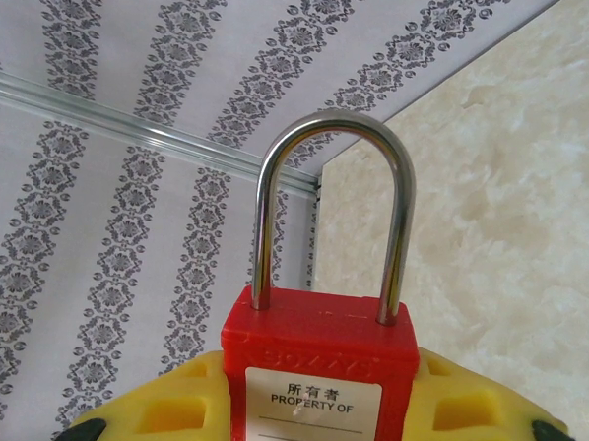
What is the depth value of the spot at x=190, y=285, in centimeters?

About 70.2 cm

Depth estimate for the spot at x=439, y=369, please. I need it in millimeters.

About 79 mm

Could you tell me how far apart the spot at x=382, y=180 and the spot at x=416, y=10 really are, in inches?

About 9.6 in

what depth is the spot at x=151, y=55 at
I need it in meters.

About 0.558 m

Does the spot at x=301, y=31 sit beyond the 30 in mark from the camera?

No

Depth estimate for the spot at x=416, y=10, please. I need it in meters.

About 0.455 m

